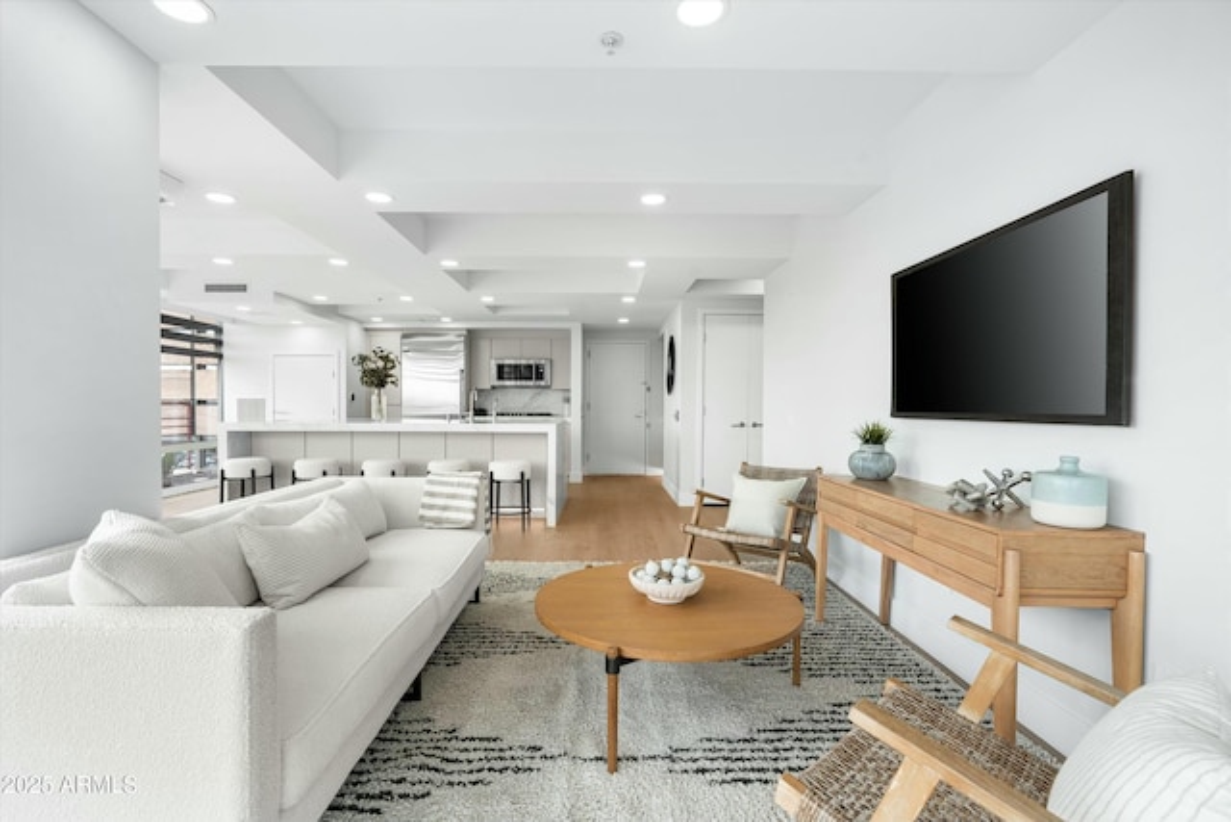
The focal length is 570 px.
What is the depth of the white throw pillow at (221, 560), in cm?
197.1
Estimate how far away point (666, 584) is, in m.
2.166
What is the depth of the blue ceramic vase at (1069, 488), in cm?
169.4
